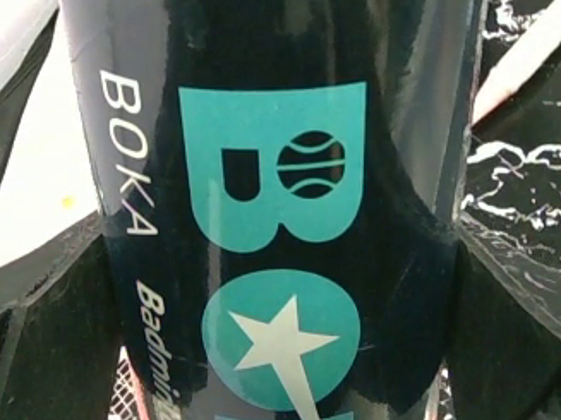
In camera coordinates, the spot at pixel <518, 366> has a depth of 9.0 centimeters.
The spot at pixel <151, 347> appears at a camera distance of 11.3 centimeters.
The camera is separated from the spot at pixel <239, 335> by 10.2 centimeters.
